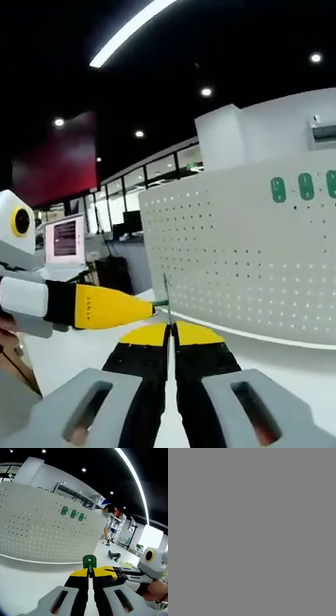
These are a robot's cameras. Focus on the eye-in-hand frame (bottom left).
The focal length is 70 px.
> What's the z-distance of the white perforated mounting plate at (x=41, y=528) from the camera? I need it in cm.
~30.5 cm
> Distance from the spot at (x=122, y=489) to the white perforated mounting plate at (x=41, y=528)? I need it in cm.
~344.4 cm
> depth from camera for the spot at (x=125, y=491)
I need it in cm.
~257.1 cm
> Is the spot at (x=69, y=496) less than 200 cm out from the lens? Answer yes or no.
No
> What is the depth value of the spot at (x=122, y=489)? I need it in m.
~2.527 m
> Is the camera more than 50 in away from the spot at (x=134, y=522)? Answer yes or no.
Yes
